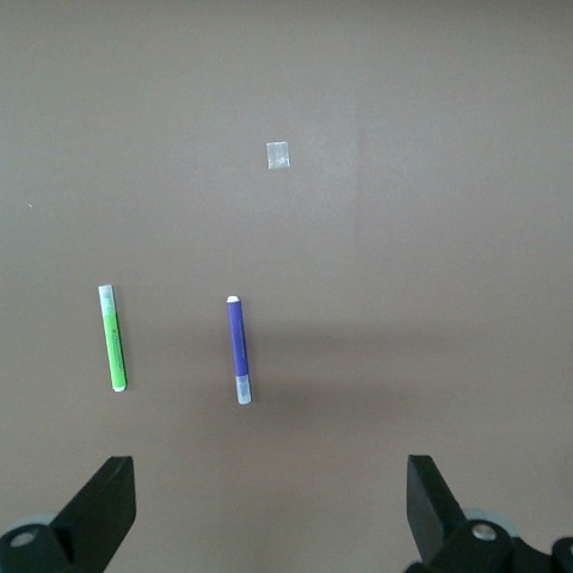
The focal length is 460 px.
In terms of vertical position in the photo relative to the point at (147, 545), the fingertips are further up.
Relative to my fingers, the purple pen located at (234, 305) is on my left.
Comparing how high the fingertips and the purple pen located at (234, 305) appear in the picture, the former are lower.
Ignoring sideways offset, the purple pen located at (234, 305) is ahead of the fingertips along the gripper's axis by 39.1 cm.
